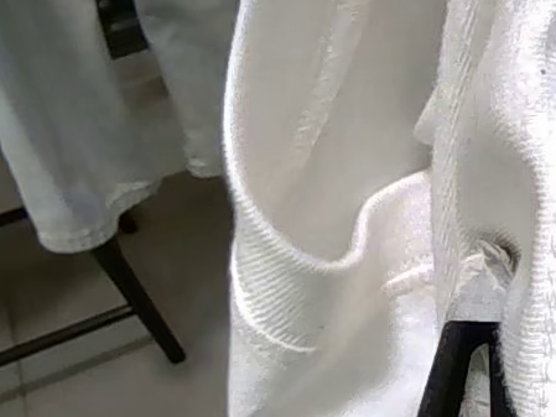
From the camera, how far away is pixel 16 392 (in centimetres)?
130.9

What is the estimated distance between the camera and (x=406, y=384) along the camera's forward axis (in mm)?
162

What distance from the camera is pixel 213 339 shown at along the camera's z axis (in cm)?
130.6

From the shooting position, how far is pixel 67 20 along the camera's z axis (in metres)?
0.870

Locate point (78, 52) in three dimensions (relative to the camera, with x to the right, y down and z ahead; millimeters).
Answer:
(-188, -151, 887)

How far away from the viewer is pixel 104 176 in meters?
0.951

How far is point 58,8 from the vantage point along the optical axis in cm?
86.4

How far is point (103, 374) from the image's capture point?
1.293m

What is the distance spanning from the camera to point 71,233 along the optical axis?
0.950 meters

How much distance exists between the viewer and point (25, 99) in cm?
87.1
